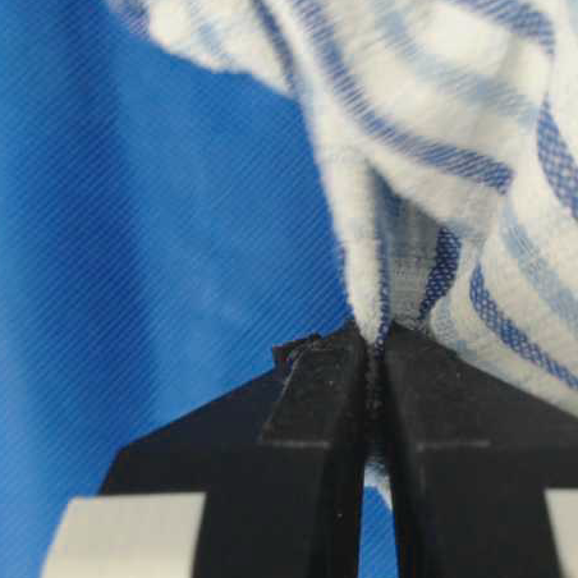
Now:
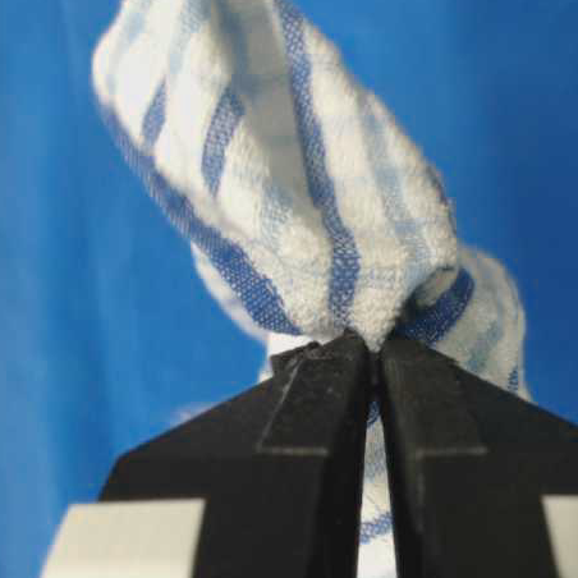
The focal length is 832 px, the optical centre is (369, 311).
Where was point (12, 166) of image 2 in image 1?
out of view
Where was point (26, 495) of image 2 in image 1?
out of view
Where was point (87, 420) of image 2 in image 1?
[91, 219]
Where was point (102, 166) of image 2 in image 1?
out of view
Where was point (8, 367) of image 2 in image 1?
out of view
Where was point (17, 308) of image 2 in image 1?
out of view
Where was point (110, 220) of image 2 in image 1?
out of view
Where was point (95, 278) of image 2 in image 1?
out of view
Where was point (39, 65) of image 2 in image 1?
out of view
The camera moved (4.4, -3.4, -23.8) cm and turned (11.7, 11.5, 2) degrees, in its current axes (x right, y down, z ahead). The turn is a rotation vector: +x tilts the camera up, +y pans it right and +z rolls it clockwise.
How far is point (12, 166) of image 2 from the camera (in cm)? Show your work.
Match in image 1: out of view, so can't triangulate
Depth by eye: about 40.0 cm
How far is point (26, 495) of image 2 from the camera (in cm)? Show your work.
Match in image 1: out of view, so can't triangulate
Depth by eye: about 38.1 cm
